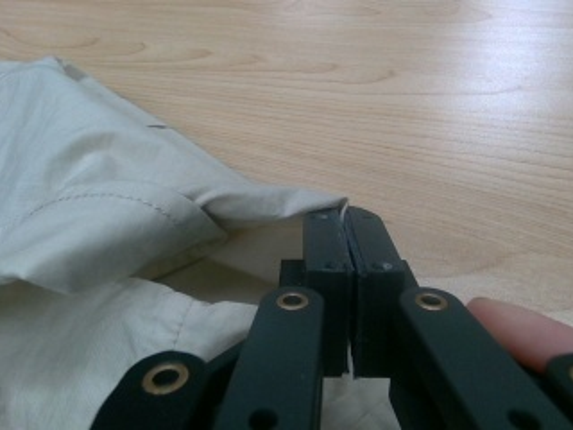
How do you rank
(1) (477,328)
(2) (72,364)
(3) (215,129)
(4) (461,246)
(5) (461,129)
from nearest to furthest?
1. (1) (477,328)
2. (2) (72,364)
3. (4) (461,246)
4. (5) (461,129)
5. (3) (215,129)

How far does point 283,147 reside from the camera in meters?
0.198

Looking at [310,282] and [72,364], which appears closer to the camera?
[310,282]

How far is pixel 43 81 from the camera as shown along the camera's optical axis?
0.218 metres

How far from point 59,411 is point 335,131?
0.157 metres

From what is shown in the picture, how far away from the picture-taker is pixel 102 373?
10.8 cm

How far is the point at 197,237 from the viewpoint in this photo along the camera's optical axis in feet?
0.488

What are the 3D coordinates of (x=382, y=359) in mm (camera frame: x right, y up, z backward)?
(20, -29, -78)

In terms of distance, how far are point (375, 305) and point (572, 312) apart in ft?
0.331

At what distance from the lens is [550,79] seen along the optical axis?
192 millimetres

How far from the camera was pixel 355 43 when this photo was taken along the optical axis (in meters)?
0.233

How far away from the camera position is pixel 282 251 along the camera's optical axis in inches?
6.41

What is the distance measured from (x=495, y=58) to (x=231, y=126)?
0.490 ft

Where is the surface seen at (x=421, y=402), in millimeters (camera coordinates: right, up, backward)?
(22, -31, -63)

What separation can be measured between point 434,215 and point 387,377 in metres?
0.099

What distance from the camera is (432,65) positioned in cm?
21.2

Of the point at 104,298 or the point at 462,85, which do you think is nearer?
the point at 104,298

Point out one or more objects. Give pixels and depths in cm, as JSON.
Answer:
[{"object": "cloth", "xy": [45, 180], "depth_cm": 17.9}]
